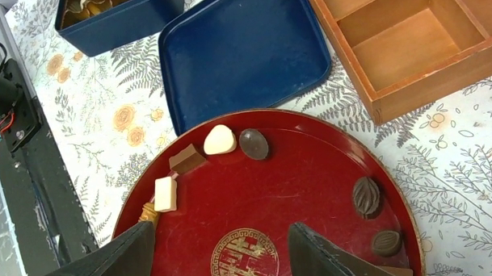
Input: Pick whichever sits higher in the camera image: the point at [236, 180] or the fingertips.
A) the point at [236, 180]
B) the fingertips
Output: A
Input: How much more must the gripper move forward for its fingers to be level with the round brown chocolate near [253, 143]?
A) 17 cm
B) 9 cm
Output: A
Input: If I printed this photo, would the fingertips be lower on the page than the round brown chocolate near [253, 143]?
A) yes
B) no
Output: A
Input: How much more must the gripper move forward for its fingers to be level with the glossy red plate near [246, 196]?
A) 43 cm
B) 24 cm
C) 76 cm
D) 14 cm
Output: D
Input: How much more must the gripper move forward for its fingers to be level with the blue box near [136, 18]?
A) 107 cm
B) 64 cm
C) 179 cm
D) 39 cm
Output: D
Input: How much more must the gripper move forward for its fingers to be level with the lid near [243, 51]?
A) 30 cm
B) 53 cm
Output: A
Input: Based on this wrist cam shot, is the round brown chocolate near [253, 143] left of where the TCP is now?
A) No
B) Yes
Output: A
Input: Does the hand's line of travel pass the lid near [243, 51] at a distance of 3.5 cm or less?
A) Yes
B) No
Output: B
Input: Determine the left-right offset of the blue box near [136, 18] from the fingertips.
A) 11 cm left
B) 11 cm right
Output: A
